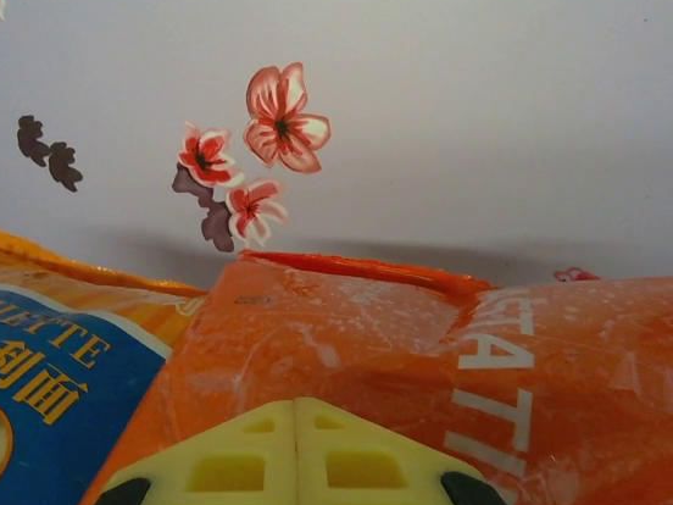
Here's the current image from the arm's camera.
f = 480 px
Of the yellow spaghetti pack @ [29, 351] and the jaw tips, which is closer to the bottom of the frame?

The jaw tips.

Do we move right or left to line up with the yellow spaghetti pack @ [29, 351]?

Left.

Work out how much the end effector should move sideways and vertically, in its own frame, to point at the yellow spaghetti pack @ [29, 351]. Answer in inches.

Left 3.4 in and down 1.1 in.

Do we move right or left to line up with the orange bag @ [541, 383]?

Right.

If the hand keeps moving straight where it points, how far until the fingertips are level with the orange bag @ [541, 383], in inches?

0.8 in.

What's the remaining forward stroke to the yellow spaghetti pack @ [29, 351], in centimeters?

5.6 cm.

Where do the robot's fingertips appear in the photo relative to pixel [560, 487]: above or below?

Above.

